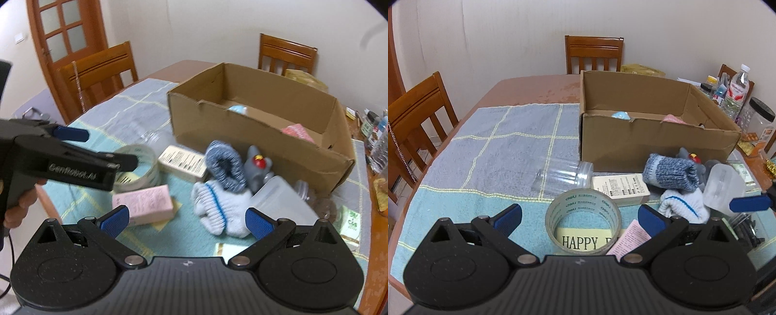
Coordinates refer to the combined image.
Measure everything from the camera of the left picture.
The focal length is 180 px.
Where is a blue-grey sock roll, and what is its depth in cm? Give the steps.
Location: (225, 167)
Opposite edges: (213, 177), (240, 157)
Size in pixels = √((240 − 213)² + (177 − 157)²) = 34 px
Physical size ≈ 3.9 cm
Distance = focal length × physical size / size in pixels = 180 × 3.9 / 34 = 20.6 cm
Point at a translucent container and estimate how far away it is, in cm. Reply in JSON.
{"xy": [281, 203], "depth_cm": 15.5}
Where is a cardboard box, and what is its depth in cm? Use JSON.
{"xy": [254, 136], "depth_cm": 21.8}
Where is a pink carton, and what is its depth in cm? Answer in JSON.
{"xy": [143, 205], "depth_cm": 21.9}
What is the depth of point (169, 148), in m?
0.296
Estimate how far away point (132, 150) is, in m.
0.282
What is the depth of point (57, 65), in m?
1.268
